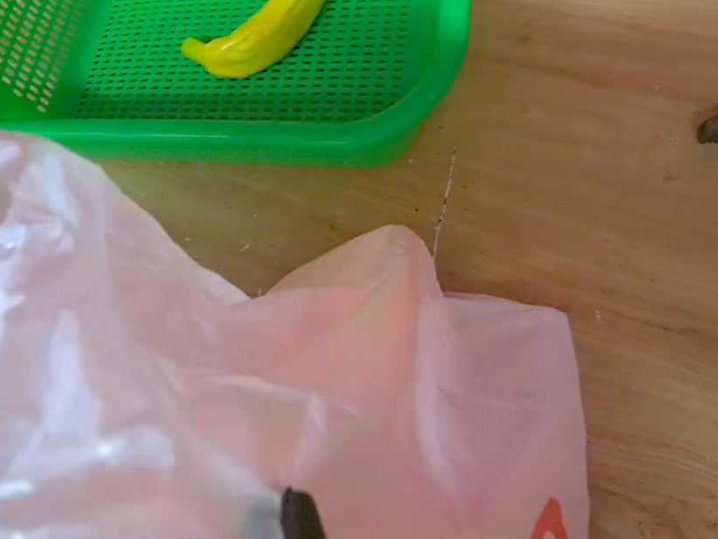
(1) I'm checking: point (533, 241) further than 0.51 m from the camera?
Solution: no
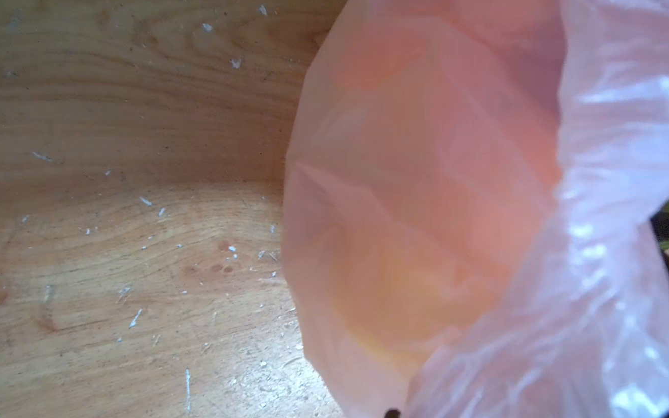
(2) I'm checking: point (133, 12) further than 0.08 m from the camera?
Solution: yes
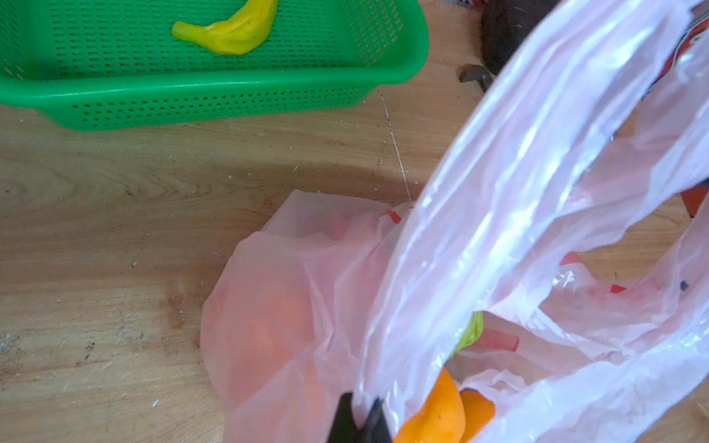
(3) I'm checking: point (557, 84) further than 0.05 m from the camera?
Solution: yes
